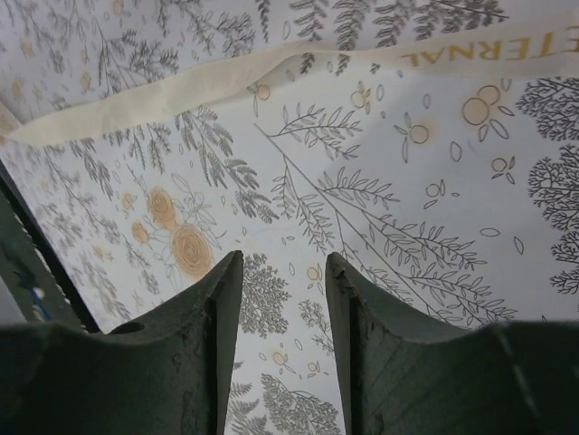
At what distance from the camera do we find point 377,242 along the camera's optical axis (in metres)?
0.184

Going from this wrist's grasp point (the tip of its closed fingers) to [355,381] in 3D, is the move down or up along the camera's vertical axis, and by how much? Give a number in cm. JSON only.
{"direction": "down", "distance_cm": 2.0}

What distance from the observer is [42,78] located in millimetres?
310

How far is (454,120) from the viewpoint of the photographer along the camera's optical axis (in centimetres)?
15.3

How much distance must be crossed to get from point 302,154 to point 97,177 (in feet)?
0.660

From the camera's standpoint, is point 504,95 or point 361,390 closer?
point 361,390

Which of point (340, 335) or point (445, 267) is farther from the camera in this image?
point (445, 267)

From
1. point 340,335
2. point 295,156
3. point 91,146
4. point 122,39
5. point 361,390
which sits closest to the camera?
point 361,390

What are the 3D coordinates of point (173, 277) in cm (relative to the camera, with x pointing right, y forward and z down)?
(-9.0, 27.8, 4.6)

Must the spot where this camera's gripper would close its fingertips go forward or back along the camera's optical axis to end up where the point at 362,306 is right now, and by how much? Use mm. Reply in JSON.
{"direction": "back", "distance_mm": 61}

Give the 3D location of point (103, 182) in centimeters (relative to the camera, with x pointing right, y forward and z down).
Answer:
(-15.6, 29.7, -3.0)

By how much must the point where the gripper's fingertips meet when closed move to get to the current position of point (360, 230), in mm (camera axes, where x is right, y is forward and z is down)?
(40, 38, -11)

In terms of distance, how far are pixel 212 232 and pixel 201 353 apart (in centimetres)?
17.6

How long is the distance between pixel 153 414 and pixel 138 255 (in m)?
0.260

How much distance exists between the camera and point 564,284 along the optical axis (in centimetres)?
14.6

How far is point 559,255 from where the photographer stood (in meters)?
0.144

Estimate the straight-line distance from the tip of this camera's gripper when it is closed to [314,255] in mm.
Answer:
59

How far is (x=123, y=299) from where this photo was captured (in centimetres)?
32.3

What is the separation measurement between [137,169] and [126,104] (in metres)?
0.047

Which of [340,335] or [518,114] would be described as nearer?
[340,335]

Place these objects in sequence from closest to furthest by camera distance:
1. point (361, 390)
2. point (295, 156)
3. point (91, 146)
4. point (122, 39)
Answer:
1. point (361, 390)
2. point (295, 156)
3. point (122, 39)
4. point (91, 146)

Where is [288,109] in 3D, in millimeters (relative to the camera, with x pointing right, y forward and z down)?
(0, 193, -59)

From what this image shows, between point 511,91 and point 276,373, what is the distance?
21.3cm

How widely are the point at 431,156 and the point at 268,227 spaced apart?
102 mm

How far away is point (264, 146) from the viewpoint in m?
0.206

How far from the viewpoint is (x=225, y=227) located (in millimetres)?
237

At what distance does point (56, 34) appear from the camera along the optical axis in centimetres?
28.5
